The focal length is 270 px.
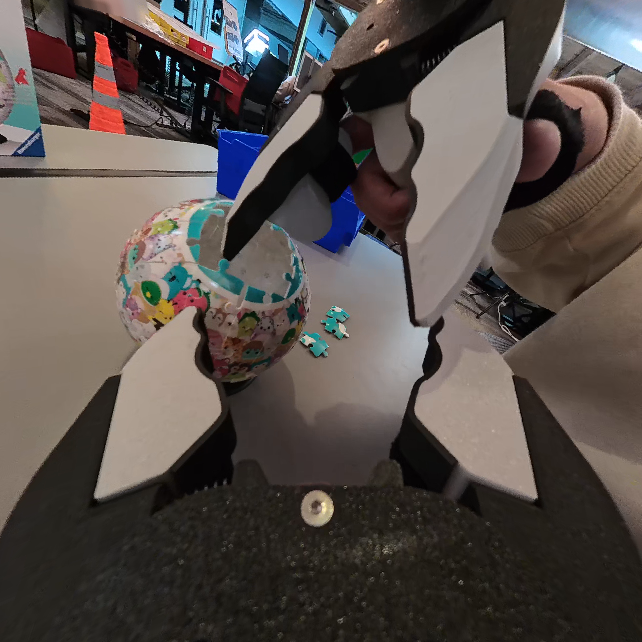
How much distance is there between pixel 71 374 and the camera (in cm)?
18.3

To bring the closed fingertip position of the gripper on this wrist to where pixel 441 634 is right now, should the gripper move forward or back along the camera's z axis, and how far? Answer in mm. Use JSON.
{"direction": "back", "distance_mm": 107}

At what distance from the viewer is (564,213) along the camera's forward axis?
0.577ft

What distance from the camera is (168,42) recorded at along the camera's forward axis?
197.9cm

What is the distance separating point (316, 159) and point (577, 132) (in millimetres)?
101

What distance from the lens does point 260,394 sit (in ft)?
0.761

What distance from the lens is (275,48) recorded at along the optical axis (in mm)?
4787

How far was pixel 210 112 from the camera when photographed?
3004mm

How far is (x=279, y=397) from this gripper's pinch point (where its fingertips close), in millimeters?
127

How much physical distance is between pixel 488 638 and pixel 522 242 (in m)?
0.243

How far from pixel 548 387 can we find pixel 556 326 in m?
0.055

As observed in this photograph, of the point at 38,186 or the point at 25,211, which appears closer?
the point at 25,211

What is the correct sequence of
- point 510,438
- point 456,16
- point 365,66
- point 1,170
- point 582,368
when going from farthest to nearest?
1. point 1,170
2. point 582,368
3. point 365,66
4. point 456,16
5. point 510,438

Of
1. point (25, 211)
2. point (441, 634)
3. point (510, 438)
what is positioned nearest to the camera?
point (441, 634)

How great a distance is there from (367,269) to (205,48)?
3.375 m

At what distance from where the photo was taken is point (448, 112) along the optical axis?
78 millimetres

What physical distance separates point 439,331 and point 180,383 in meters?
0.091

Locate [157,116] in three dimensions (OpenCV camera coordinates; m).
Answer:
(-1.965, -2.455, 3.234)

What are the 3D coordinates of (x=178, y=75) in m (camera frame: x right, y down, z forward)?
(-2.180, -3.757, 4.126)

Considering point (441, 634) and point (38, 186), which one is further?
point (38, 186)

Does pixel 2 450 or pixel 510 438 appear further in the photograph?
pixel 2 450

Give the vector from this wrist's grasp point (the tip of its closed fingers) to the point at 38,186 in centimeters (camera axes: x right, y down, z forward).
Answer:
(-33.3, -15.0, 17.5)

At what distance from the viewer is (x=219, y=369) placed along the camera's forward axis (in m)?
0.158

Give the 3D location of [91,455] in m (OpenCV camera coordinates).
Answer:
(-0.052, 0.030, 0.061)

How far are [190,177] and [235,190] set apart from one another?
9.5 centimetres

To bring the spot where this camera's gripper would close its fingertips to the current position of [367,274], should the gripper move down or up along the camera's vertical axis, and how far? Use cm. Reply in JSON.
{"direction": "up", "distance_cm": 8.2}

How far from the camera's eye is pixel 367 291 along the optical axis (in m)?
0.468
